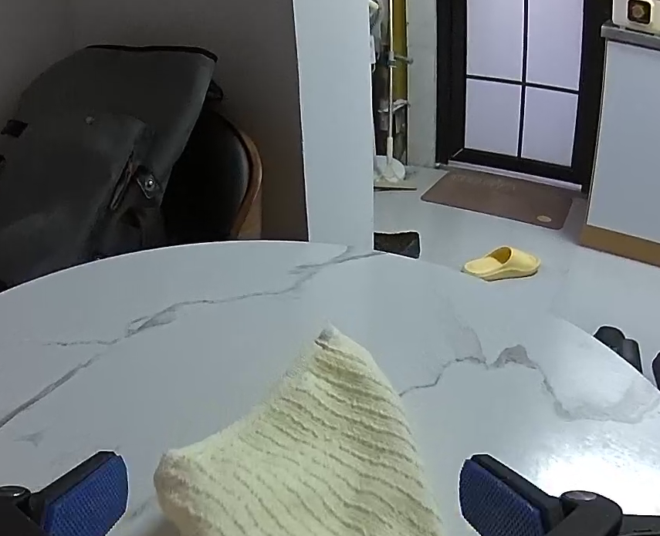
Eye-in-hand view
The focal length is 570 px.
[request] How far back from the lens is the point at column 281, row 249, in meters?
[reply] Its depth is about 0.451 meters.
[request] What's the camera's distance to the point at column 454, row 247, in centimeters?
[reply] 195.1 centimeters from the camera.
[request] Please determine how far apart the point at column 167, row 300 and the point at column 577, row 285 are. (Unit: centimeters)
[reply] roughly 159.9 centimeters
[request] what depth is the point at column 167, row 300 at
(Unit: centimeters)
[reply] About 39.1 centimeters.
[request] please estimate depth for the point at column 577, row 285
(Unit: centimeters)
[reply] I'd estimate 171.1 centimeters.
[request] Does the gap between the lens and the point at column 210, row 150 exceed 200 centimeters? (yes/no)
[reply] No.
